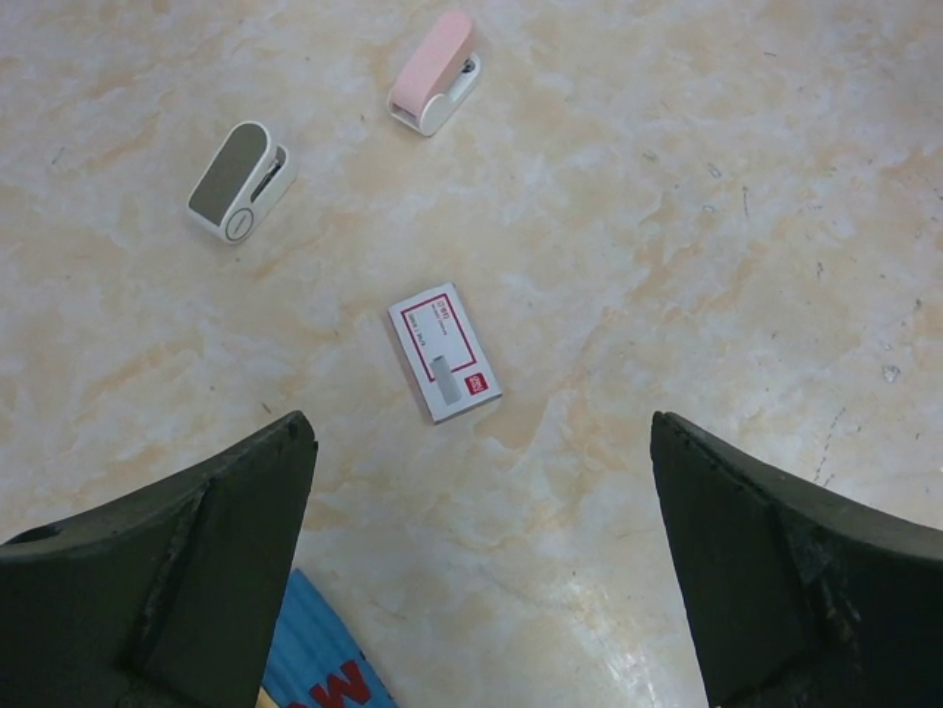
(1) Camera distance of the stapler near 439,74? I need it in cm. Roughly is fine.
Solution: 32 cm
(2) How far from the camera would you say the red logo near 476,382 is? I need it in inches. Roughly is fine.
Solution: 12 in
